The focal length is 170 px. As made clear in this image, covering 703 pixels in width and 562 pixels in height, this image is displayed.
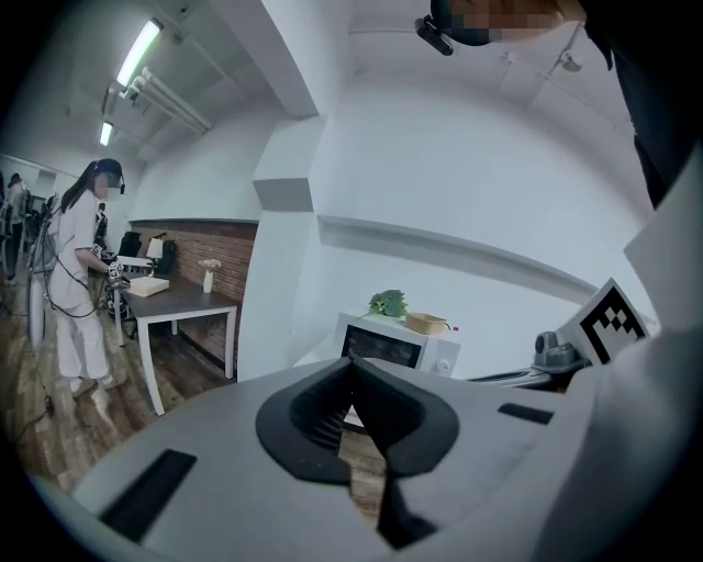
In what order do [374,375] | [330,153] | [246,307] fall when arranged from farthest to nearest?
[246,307]
[330,153]
[374,375]

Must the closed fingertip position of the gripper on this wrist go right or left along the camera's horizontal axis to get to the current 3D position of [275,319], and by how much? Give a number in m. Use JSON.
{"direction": "left", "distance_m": 0.466}

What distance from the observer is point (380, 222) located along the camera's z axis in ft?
2.83

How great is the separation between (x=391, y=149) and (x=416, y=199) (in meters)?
0.38

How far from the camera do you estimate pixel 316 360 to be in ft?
2.19

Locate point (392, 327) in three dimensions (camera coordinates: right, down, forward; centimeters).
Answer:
(13.9, 15.8, 52.2)

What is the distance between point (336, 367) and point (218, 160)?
232.8 centimetres

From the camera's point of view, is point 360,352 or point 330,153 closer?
point 360,352

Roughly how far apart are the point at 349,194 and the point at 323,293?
635mm

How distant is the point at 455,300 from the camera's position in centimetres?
89.9

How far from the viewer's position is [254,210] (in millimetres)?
1130

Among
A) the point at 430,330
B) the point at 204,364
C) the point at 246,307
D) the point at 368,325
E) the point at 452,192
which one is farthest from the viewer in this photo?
the point at 204,364

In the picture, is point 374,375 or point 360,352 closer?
point 374,375

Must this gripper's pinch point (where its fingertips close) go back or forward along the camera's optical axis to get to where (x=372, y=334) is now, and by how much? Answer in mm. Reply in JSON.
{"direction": "forward", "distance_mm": 439}

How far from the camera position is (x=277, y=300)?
95.1 centimetres

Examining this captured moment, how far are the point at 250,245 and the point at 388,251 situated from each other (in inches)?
43.62

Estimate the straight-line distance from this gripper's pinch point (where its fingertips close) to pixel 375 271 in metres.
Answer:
0.92

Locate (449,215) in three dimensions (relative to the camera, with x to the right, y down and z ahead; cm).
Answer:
(53.7, -34.5, 78.5)

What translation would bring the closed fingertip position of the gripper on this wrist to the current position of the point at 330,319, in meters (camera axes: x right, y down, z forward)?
(-0.139, 0.211, 0.948)

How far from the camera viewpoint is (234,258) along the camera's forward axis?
51.33 inches

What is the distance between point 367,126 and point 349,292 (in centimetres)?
114.5

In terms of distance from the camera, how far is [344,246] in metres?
1.05

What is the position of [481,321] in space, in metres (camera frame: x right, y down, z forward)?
(0.814, 0.258, 0.856)

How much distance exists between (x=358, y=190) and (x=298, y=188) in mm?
343

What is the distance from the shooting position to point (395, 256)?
3.231ft

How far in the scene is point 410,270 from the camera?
0.96 meters

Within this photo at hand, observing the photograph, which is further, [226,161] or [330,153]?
[226,161]
